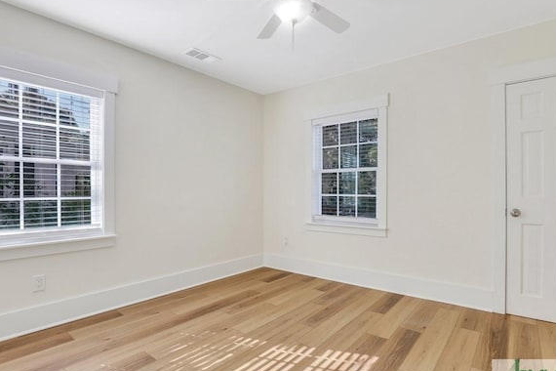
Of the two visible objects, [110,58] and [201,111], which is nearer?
[110,58]

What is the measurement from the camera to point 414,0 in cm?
235

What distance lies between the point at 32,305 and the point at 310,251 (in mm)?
2958

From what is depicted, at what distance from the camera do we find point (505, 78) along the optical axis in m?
2.79

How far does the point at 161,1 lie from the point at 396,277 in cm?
346

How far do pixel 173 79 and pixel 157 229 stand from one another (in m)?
1.71

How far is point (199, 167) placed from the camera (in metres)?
3.77

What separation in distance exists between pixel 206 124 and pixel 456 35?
2846mm

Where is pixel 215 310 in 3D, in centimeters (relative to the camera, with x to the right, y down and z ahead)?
(-61, 121, 288)

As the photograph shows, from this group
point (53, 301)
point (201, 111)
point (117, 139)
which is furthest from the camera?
point (201, 111)

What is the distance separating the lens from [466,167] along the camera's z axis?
298cm

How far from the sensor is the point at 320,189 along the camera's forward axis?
4.16 metres

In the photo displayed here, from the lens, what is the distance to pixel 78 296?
8.87 ft

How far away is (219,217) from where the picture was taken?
401cm

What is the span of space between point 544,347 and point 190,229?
3.42 meters

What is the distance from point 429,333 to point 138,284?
278cm

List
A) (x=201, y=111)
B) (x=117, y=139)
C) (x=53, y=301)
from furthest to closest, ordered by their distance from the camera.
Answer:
(x=201, y=111)
(x=117, y=139)
(x=53, y=301)

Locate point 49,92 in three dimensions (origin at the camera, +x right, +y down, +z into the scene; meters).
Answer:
(-1.97, -0.80, 2.64)

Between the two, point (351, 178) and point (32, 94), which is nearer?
point (32, 94)

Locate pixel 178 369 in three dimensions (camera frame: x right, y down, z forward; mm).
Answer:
(-645, 1188, 1923)

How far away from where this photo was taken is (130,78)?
3130mm

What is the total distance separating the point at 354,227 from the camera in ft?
12.1

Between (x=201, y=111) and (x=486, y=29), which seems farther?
(x=201, y=111)
